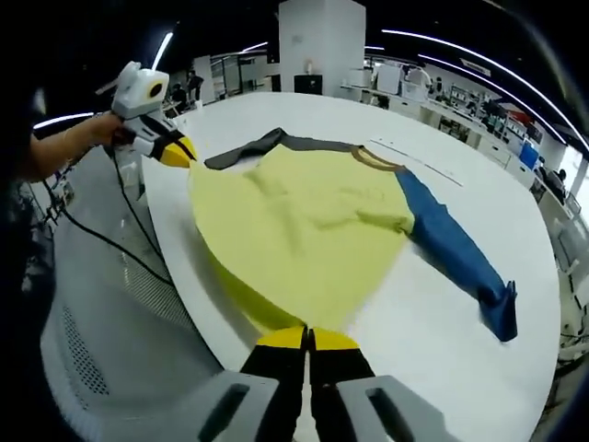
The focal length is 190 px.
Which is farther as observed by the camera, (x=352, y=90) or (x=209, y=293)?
(x=352, y=90)

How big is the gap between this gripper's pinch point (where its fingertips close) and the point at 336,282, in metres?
0.083

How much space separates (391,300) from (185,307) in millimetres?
241

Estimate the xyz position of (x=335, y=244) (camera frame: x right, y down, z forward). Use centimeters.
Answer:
(3.9, 0.8, 24.2)

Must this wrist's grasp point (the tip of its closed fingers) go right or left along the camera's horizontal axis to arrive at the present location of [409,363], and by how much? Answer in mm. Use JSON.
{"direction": "right", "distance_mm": 95}

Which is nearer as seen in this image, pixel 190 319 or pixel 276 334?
pixel 276 334

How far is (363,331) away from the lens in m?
0.173

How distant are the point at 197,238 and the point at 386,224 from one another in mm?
281

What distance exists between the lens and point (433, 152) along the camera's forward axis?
0.489 m

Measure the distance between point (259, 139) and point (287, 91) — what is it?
2.795 m

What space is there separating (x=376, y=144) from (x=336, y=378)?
0.563 metres

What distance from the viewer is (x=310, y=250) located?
0.760 ft

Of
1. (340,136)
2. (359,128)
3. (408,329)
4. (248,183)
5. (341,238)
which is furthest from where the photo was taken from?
(359,128)

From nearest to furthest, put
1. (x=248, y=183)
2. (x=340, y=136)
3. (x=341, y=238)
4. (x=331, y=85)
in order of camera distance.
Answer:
(x=341, y=238) < (x=248, y=183) < (x=340, y=136) < (x=331, y=85)

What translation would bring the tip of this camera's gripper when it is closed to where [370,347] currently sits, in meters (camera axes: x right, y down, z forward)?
(0.053, 0.052, 0.034)

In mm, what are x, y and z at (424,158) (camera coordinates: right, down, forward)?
(340, -224, 441)

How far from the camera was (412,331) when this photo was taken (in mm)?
167

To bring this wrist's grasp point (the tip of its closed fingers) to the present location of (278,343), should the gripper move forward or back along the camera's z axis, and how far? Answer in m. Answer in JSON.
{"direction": "back", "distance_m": 0.040}

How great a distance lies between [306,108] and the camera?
0.783 meters

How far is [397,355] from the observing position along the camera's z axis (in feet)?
0.500

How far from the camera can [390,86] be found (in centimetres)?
160.8

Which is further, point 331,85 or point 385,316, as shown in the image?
point 331,85

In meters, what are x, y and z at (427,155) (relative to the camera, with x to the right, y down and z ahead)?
(0.372, -0.251, 0.464)

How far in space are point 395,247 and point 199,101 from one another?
5.828 ft

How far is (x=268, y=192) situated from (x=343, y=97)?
2.756 metres

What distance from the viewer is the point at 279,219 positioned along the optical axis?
26.3 centimetres

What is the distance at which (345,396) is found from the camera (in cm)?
4.8
